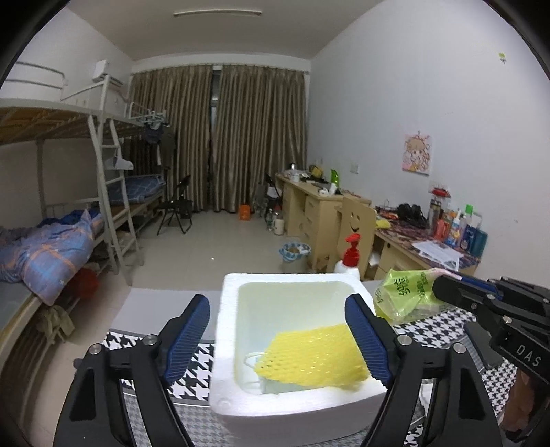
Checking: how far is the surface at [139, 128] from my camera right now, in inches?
Depth: 80.4 inches.
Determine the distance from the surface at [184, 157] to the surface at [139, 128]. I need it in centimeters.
Around 119.6 centimeters.
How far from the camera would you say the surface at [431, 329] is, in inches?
Roughly 14.3 inches.
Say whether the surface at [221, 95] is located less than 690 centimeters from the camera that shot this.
Yes
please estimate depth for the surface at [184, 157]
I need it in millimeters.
Looks like 3223 millimeters.
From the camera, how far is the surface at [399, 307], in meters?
Maybe 0.137 meters.
